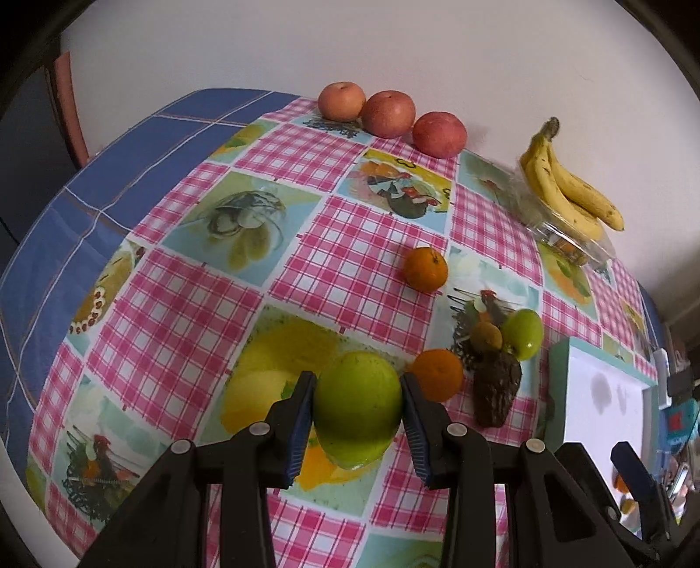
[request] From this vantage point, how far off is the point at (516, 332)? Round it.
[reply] 7 in
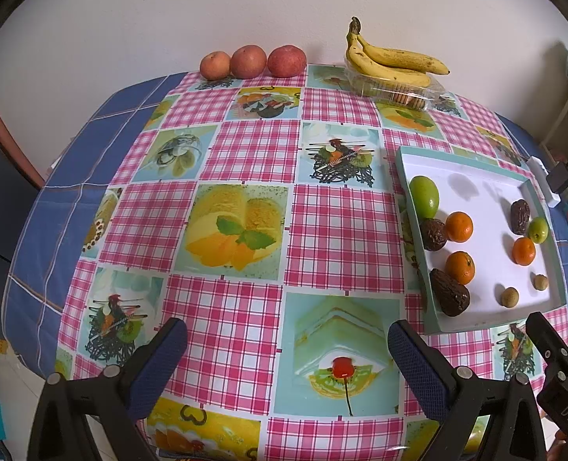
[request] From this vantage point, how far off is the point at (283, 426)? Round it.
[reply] 6 in
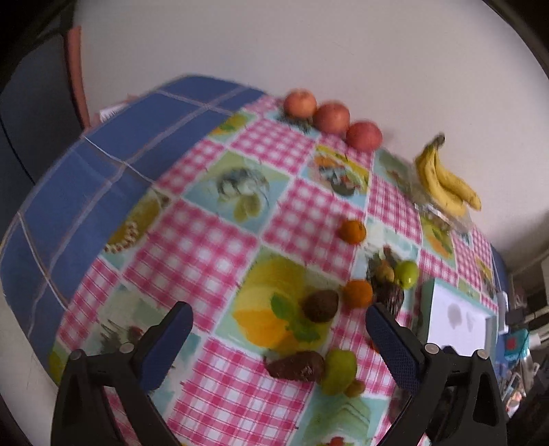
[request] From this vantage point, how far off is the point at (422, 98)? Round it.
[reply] 12 in
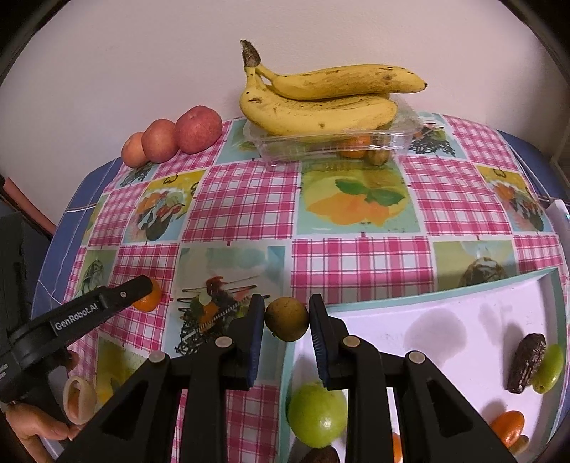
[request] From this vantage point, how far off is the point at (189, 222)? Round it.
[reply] 9 in
